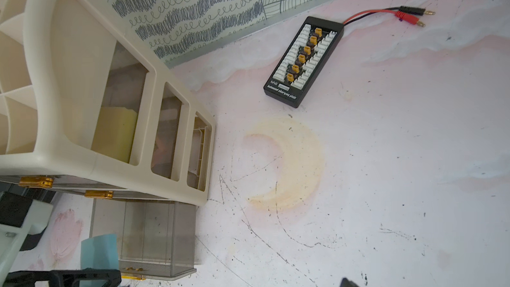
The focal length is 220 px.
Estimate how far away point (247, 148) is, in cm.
38.1
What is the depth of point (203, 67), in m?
0.467
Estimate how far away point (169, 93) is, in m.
0.301
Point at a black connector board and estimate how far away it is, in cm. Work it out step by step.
Location: (319, 34)
Edge pixels: (278, 100), (328, 20)
Size in pixels = √((328 − 278)² + (100 − 20)²) = 94 px
Actual size ≈ 14.8 cm
Distance = focal length × actual size / size in pixels = 220 × 14.8 / 94 = 34.6 cm
